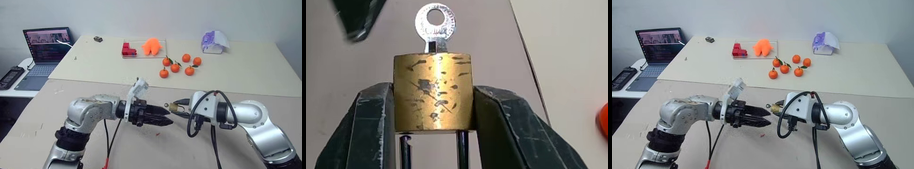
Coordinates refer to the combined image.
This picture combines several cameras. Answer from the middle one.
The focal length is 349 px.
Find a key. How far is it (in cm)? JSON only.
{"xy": [435, 27], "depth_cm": 11.3}
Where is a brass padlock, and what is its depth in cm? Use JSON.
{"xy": [433, 90], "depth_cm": 9.8}
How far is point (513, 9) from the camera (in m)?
0.33
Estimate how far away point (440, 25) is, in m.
0.12
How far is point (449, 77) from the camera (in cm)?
10.0
